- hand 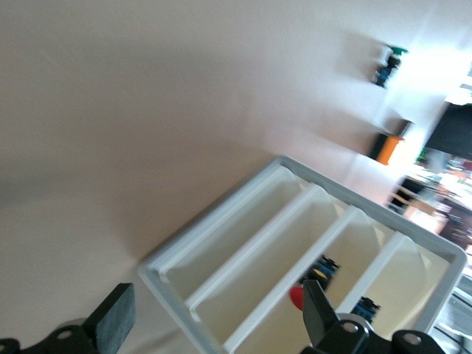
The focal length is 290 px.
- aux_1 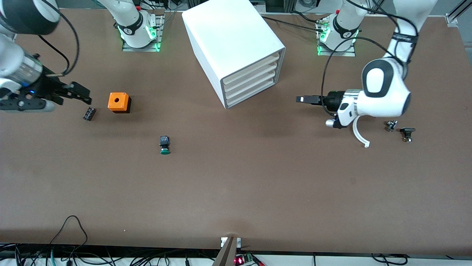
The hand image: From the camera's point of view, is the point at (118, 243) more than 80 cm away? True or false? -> False.
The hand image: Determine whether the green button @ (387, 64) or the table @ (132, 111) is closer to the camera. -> table
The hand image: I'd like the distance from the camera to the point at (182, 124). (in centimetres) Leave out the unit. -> 32.0
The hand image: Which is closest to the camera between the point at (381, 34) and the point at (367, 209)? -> point at (367, 209)
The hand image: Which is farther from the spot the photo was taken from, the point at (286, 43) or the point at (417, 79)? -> point at (417, 79)
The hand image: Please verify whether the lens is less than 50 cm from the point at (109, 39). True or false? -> True.
